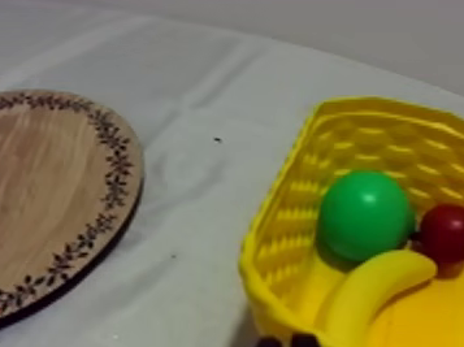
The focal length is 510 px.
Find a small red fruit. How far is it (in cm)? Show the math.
Pixel: (449, 225)
Endpoints: (449, 204), (449, 263)
Size in pixels = 263 - 204 = 59 px
Physical size ≈ 4.4 cm
Distance = focal length * physical size / size in pixels = 510 * 4.4 / 59 = 38.0 cm
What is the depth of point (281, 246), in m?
0.295
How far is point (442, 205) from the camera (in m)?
0.374
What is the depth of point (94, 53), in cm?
55.7
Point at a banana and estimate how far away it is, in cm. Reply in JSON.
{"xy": [397, 269], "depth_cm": 34.2}
